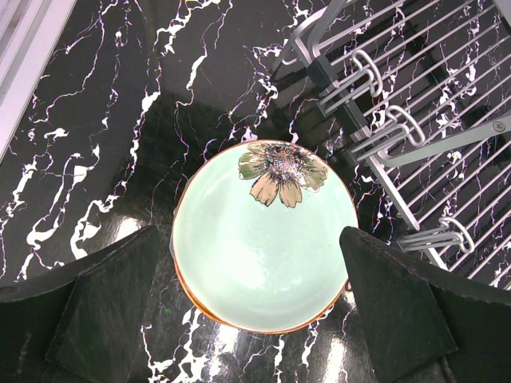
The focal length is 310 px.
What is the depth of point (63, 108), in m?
0.332
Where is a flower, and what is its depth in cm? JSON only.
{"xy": [286, 167], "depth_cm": 34.4}
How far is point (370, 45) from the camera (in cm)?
43.0
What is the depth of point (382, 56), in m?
0.431
